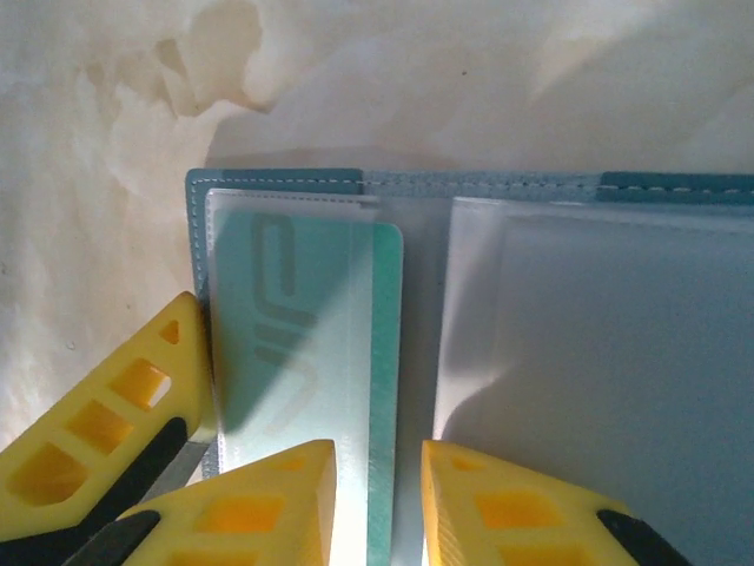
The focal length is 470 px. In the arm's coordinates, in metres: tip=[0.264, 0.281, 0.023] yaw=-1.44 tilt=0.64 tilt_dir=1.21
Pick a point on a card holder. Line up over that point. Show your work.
Card holder: pixel (271, 184)
Where the gripper would land: (391, 454)
Error right in the picture ≈ -0.032 m
Error up in the picture ≈ 0.057 m
Picture right, in the arm's axes = (cos(yaw), sin(yaw)) = (cos(-1.44), sin(-1.44)) = (0.130, -0.991)
Picture up, in the arm's axes = (-sin(yaw), cos(yaw)) = (0.991, 0.130)
Move = error right · picture right + error up · picture up = -0.032 · (0.130, -0.991) + 0.057 · (0.991, 0.130) = (0.052, 0.039) m
Goal = tip + move = (0.264, 0.281) + (0.052, 0.039) = (0.316, 0.320) m
Length of the move = √(0.052² + 0.039²) = 0.065 m
Lined up to begin with (within 0.02 m)? 0.065 ≥ 0.02, so no
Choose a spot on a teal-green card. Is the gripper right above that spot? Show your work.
Teal-green card: pixel (318, 341)
Where the gripper would land: (391, 454)
Error right in the picture ≈ -0.018 m
Error up in the picture ≈ 0.023 m
Picture right, in the arm's axes = (cos(yaw), sin(yaw)) = (cos(-1.44), sin(-1.44)) = (0.130, -0.991)
Picture up, in the arm's axes = (-sin(yaw), cos(yaw)) = (0.991, 0.130)
Move = error right · picture right + error up · picture up = -0.018 · (0.130, -0.991) + 0.023 · (0.991, 0.130) = (0.020, 0.021) m
Goal = tip + move = (0.264, 0.281) + (0.020, 0.021) = (0.284, 0.302) m
Length of the move = √(0.020² + 0.021²) = 0.029 m
Lined up (within 0.02 m)? 0.029 ≥ 0.02, so no
